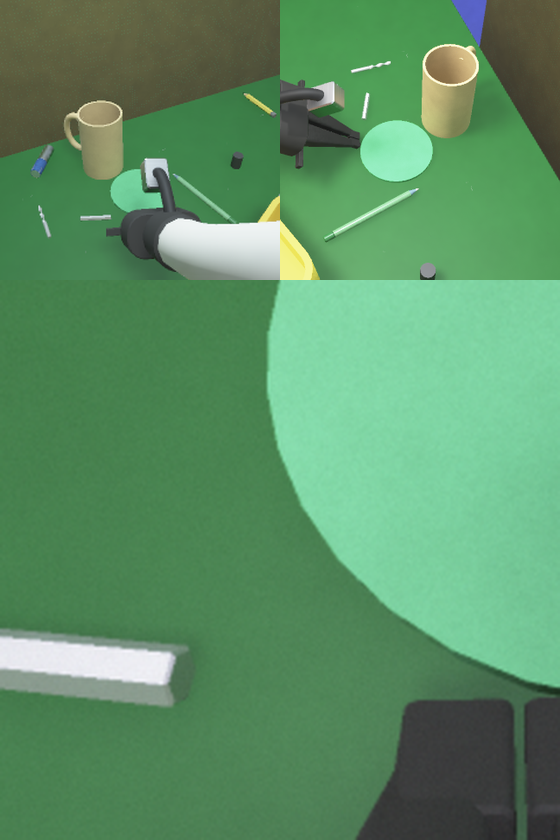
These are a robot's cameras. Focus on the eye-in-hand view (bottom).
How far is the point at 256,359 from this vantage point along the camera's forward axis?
0.133m

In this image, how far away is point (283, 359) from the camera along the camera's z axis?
0.414ft

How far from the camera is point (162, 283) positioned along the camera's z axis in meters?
0.143

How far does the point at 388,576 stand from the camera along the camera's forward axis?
0.110 meters

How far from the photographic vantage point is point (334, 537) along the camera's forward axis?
114 millimetres

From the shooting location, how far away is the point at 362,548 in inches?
4.44

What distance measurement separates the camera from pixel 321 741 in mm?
111

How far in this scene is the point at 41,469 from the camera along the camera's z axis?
0.452 feet
